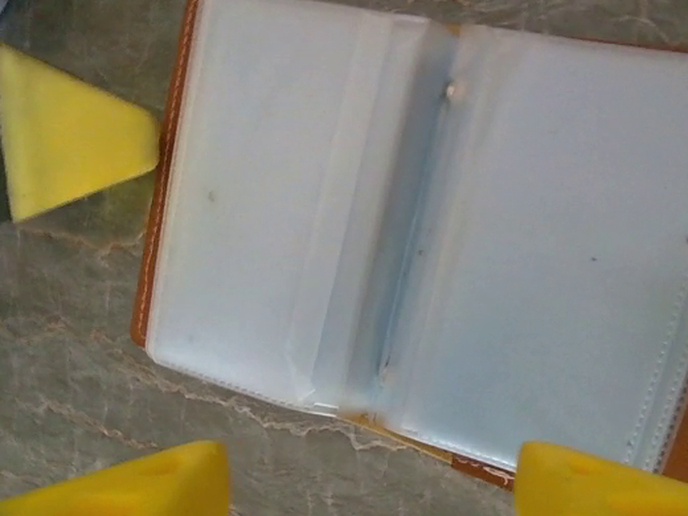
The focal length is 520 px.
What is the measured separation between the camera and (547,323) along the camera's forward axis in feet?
0.373

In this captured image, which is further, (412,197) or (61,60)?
(61,60)

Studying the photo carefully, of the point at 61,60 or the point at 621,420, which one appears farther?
the point at 61,60

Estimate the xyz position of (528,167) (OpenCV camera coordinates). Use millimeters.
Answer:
(42, -20, 115)

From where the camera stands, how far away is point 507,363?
0.116 metres

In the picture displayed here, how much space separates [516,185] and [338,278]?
0.046 m

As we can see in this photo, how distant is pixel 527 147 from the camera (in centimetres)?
11.4

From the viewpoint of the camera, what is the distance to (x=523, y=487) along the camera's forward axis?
87mm

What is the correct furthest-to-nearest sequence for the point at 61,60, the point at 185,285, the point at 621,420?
the point at 61,60, the point at 185,285, the point at 621,420

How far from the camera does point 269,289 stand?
0.419 feet

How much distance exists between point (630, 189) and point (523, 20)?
4.8cm

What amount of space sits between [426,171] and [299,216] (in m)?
0.032

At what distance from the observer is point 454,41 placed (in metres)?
0.118

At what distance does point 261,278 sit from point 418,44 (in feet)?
0.214

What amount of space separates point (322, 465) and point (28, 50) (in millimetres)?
174

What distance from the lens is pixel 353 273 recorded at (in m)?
0.120

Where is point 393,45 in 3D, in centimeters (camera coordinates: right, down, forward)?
(1.1, -4.7, 11.4)

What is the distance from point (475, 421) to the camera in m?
0.117

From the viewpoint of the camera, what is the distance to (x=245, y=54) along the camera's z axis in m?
0.127

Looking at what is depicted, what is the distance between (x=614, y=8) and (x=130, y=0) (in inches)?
5.62

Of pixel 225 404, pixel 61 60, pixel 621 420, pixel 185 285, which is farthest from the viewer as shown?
pixel 61 60

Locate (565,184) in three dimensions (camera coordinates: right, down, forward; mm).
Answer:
(49, -16, 112)
